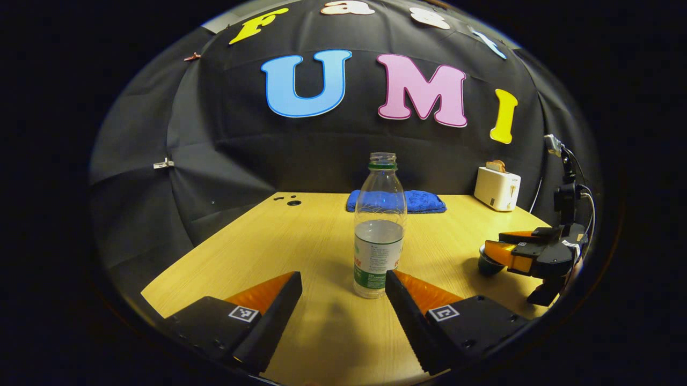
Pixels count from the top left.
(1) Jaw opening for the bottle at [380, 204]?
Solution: Roughly 5.3 centimeters.
